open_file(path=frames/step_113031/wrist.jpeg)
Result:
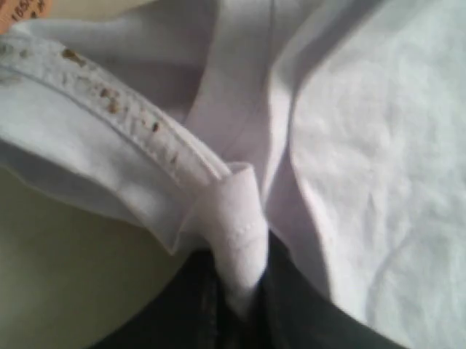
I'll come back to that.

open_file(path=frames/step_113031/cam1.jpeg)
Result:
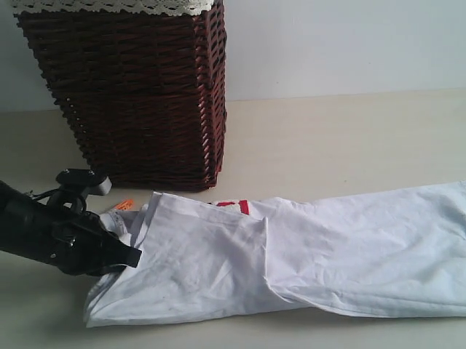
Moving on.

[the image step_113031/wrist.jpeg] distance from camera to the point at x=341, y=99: 15.3 centimetres
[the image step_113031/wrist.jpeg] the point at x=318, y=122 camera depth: 14.6 centimetres
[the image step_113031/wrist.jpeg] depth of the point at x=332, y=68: 15.0 centimetres
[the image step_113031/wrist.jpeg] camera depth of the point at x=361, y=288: 14.2 centimetres
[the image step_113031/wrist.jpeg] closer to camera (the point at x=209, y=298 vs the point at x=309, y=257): the point at x=209, y=298
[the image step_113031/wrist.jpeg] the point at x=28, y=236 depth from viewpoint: 11.2 centimetres
